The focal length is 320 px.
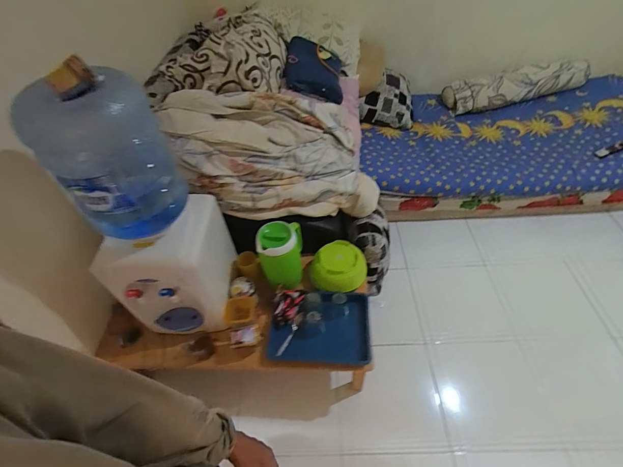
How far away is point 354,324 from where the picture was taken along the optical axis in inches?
44.14

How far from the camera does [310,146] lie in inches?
46.80

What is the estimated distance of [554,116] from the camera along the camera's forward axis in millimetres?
1925

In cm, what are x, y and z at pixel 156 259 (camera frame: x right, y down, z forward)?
(-42.4, 7.0, 88.1)

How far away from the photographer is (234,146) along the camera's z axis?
105.3 cm

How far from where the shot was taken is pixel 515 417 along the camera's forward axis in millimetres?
1221

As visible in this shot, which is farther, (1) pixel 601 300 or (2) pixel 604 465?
(1) pixel 601 300

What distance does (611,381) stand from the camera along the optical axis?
50.90 inches

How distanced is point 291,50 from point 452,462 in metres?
1.902

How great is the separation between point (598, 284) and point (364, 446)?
1.361m

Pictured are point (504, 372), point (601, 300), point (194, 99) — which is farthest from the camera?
point (601, 300)

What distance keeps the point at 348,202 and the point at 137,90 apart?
79.6cm

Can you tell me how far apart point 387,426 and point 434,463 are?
0.189m

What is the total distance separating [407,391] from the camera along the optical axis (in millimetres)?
1293

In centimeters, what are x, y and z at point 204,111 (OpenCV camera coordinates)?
(-34.9, -39.9, 105.0)

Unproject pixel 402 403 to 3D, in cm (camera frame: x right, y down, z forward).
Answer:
(36.0, 66.9, 126.9)

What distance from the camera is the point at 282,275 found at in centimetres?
138.1

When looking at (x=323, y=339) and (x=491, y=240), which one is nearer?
(x=323, y=339)

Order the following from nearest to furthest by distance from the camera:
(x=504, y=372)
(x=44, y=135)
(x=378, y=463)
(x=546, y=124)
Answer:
(x=44, y=135), (x=378, y=463), (x=504, y=372), (x=546, y=124)

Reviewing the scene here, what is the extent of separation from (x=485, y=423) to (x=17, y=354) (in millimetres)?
1449

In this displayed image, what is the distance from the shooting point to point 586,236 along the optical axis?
168.7 cm

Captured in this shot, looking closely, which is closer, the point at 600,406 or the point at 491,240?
the point at 600,406

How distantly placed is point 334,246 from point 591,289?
4.278ft
